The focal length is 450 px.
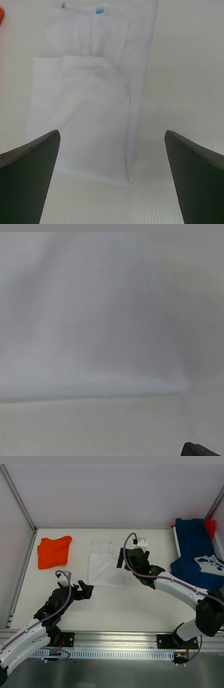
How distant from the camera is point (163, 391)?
1.168 feet

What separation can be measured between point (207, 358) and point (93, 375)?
0.13 m

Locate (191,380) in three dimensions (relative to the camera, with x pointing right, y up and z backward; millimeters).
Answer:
(65, -31, -381)

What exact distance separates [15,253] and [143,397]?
0.471 feet

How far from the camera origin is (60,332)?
319 millimetres

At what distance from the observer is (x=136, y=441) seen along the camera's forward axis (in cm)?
32.1

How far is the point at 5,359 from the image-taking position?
0.882ft

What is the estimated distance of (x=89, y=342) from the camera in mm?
333

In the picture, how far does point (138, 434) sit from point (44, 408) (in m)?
0.07

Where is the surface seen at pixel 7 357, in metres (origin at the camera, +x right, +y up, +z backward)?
(-0.064, -0.008, -0.271)

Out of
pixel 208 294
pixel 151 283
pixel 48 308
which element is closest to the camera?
pixel 48 308

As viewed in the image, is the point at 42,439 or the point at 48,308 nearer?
the point at 42,439

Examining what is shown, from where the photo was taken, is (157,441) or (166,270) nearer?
(157,441)

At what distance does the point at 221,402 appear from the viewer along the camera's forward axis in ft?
1.28

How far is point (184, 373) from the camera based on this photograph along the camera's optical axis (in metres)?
0.38

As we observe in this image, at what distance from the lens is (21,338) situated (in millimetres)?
287

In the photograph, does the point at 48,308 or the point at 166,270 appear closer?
the point at 48,308

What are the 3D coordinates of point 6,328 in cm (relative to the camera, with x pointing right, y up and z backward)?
(-6.8, 1.0, -28.4)

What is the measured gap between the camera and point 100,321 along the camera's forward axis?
1.150 ft

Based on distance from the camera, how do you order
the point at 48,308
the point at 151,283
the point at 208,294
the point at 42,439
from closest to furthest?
the point at 42,439 < the point at 48,308 < the point at 151,283 < the point at 208,294

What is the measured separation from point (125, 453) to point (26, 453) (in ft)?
0.25

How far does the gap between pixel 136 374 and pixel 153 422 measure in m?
0.04

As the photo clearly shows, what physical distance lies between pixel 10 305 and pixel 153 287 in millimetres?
148
